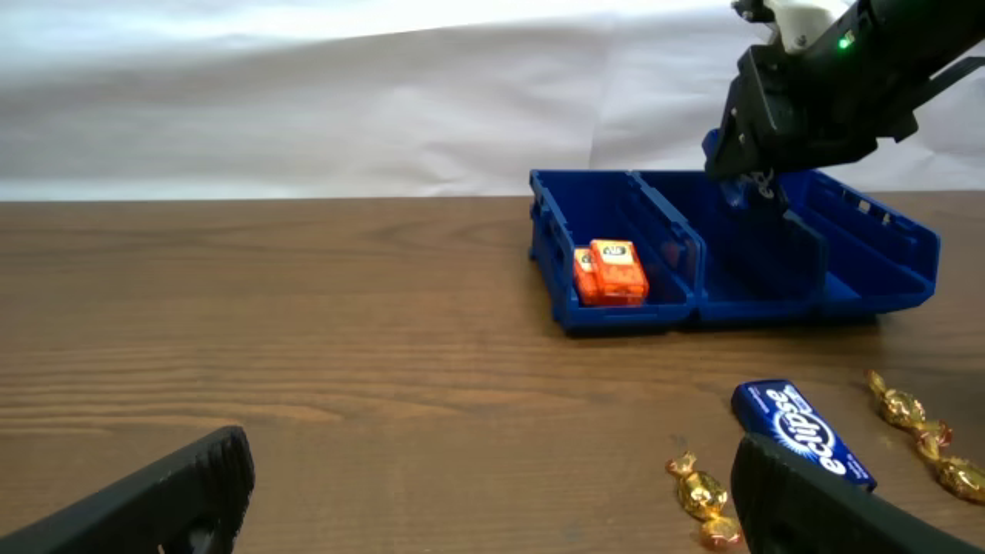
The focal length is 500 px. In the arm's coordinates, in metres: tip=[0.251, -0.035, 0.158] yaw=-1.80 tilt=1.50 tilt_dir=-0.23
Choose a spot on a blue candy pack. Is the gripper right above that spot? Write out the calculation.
Blue candy pack: pixel (777, 414)
Spot straight below the gripper: below the image
Error right in the image: about 0.175 m
Error up in the image: about 0.162 m
Image right, in the arm's axes = (cos(yaw), sin(yaw)) = (cos(-1.80), sin(-1.80)) = (-0.227, -0.974)
Image up, in the arm's axes = (-sin(yaw), cos(yaw)) = (0.974, -0.227)
Move = error right * image right + error up * image up = 0.175 * (-0.227, -0.974) + 0.162 * (0.974, -0.227) = (0.118, -0.207) m
New position = tip + move = (0.251, -0.035) + (0.118, -0.207) = (0.369, -0.242) m
Length of the move = sqrt(0.118^2 + (-0.207)^2) = 0.238 m
Lined up (within 0.02 m)? 0.238 >= 0.02, so no
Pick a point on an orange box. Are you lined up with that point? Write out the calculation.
Orange box: pixel (621, 277)
Spot straight below the gripper: below the image
Error right in the image: about 0.094 m
Error up in the image: about 0.274 m
Image right, in the arm's axes = (cos(yaw), sin(yaw)) = (cos(-1.80), sin(-1.80)) = (-0.227, -0.974)
Image up, in the arm's axes = (-sin(yaw), cos(yaw)) = (0.974, -0.227)
Move = error right * image right + error up * image up = 0.094 * (-0.227, -0.974) + 0.274 * (0.974, -0.227) = (0.246, -0.154) m
New position = tip + move = (0.251, -0.035) + (0.246, -0.154) = (0.497, -0.189) m
Length of the move = sqrt(0.246^2 + (-0.154)^2) = 0.290 m
Lined up (within 0.02 m)? 0.290 >= 0.02, so no
